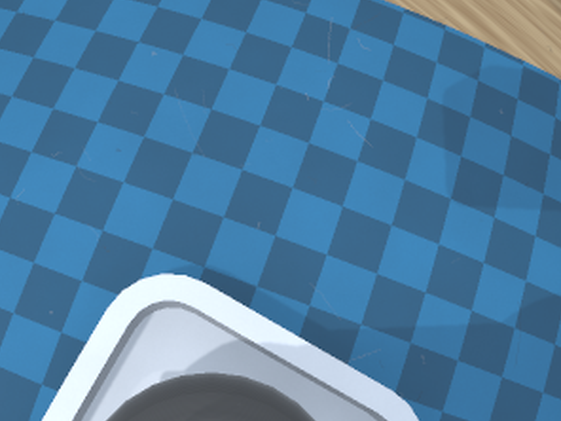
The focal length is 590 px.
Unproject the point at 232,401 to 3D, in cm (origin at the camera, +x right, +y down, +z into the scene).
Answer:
(-1.0, 4.0, 11.9)

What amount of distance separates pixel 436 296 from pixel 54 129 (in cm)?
14.2

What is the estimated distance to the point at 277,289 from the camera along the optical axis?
185 millimetres

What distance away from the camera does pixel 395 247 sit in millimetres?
194

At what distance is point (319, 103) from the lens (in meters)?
0.208

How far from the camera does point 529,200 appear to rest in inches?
8.12

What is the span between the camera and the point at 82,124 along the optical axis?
19.6cm

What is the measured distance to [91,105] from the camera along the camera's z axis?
0.650 ft

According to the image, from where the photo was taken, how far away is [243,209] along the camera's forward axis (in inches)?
7.56

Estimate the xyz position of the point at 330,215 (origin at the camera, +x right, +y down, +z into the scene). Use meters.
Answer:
(0.017, 0.001, 0.195)

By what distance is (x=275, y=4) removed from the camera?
22.0 centimetres

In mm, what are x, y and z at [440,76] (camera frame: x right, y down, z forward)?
(61, -52, 218)

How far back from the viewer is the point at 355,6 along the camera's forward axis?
224mm
